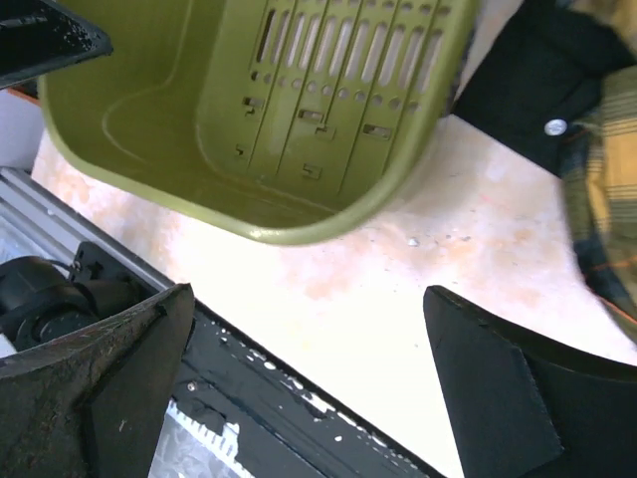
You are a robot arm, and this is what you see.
How far from the camera would you say the point at (288, 341) is? Answer in inches.

15 inches

i need the depth for the point at (159, 350)
Answer in inches.

5 inches

How far does the point at (452, 24) lie from the point of view of this shot? Answer in inches.

7 inches

Which sits closer to the camera, the point at (481, 178) or the point at (28, 115), in this frame?

The point at (481, 178)

Looking at this photo, what's the depth of the point at (564, 286)? Answer in inches.

12 inches

Let me know the depth of the point at (98, 105). Answer in inches.

12 inches

Find the distance between the point at (564, 286) and the point at (481, 178). Answer in inches.

4 inches

